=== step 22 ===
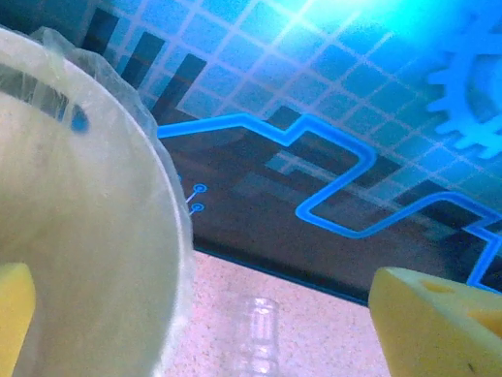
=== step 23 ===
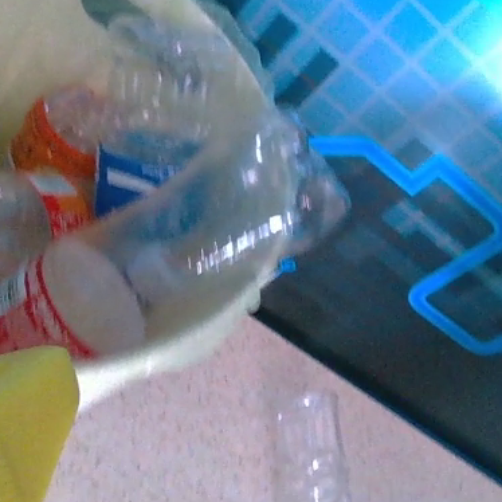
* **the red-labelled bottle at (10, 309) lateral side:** left
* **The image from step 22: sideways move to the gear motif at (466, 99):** 25.1 cm to the right
